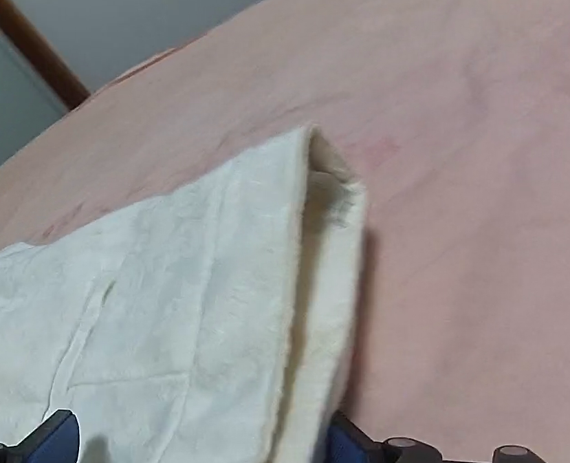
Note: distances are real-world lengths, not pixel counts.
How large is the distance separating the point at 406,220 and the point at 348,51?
0.213 m

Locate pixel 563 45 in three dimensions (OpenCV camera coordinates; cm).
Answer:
(15.7, -10.5, 24.2)

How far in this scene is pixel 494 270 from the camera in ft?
0.550

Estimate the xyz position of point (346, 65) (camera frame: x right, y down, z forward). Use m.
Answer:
(0.047, -0.121, 0.359)

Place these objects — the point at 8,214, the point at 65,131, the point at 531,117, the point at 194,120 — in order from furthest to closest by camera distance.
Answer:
1. the point at 65,131
2. the point at 8,214
3. the point at 194,120
4. the point at 531,117

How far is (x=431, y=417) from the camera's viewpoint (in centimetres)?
13.9

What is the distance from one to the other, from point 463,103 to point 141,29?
1.520m

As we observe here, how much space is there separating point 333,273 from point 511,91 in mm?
154

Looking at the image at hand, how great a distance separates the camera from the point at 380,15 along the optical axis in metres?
0.401

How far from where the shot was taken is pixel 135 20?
4.985 feet

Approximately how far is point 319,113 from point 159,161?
0.156 m

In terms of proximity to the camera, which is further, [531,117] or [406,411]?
[531,117]

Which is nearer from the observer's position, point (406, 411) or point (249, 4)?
point (406, 411)

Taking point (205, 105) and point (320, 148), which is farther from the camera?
point (205, 105)

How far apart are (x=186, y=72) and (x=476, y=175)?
1.447 feet

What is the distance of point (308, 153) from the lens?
176mm

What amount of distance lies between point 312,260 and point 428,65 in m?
0.192

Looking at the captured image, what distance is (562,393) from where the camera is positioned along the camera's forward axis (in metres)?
0.128

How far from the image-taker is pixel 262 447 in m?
0.117

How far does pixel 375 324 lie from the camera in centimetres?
17.3

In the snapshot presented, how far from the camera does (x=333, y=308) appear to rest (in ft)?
0.488

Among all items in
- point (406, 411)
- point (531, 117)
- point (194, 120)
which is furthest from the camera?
point (194, 120)

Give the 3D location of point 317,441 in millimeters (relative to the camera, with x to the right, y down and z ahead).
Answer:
(9, 51, 119)
